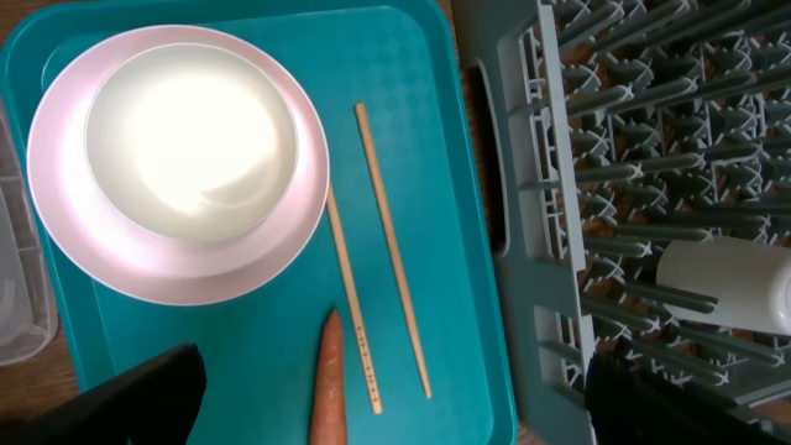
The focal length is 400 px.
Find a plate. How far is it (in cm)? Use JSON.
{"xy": [168, 271], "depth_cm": 28.0}
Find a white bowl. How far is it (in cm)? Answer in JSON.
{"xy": [190, 131], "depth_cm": 28.1}
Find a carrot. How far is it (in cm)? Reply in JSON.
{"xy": [328, 425], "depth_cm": 28.9}
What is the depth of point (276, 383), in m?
0.302
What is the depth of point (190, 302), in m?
0.269
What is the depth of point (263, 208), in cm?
29.2
